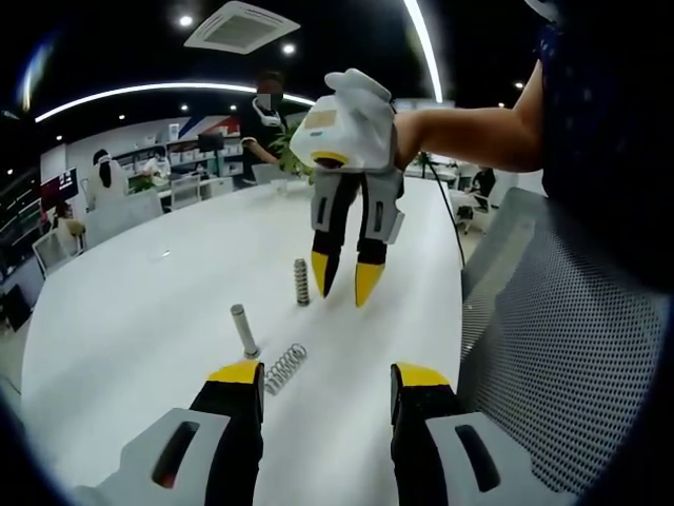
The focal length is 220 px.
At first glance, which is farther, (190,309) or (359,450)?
(190,309)

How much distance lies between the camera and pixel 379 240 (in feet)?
0.637

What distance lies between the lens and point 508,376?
0.126 meters

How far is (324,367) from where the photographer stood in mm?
187

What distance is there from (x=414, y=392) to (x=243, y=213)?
749mm

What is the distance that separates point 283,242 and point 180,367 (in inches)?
12.60

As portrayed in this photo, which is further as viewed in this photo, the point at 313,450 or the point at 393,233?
the point at 393,233

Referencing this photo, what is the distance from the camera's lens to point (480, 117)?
0.188 m

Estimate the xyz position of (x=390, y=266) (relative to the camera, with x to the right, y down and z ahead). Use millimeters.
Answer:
(92, 7, 357)

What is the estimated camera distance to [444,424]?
0.176 ft

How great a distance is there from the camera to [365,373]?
0.180 metres

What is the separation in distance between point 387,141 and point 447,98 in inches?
213.80

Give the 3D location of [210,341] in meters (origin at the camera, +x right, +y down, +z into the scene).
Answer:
(-0.136, 0.087, 0.208)

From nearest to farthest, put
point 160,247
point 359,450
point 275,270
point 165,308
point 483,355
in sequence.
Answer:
point 359,450
point 483,355
point 165,308
point 275,270
point 160,247

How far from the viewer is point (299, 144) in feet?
0.471

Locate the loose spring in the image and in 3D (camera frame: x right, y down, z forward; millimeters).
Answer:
(285,367), at (-43, 95, 183)

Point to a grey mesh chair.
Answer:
[570,348]

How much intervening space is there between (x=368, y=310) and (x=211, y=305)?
20.6 centimetres

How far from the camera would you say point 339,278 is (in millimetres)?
323
